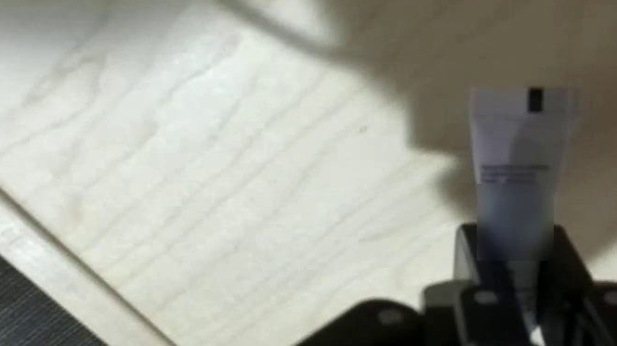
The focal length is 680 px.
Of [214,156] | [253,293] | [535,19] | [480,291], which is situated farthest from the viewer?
[253,293]

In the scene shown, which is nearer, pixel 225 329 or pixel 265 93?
pixel 265 93

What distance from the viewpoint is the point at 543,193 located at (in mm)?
149

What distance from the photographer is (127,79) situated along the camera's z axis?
242mm

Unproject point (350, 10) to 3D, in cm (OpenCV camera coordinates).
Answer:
(1.5, -5.4, 22.9)

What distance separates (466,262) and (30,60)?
0.547 ft

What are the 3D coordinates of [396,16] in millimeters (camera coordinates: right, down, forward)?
(30, -53, 230)

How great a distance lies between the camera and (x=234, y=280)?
0.275 m

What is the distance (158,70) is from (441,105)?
98mm

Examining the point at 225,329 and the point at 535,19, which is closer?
the point at 535,19

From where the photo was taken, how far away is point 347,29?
232 mm

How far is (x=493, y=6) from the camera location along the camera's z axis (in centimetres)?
22.7

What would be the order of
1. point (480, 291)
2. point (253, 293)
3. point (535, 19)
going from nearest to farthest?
point (480, 291) < point (535, 19) < point (253, 293)

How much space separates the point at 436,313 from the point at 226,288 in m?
0.161

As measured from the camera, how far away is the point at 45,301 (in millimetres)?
1153

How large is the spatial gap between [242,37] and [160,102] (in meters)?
0.037

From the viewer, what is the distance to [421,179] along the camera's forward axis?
0.256 m

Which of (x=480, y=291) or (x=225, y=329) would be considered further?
(x=225, y=329)

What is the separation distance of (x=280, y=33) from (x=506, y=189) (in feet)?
0.364

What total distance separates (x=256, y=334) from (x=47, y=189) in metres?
0.098

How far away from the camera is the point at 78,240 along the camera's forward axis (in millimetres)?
268

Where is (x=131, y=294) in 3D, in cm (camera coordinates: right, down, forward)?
(-6.9, 4.8, 27.8)

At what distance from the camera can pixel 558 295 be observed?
0.470ft
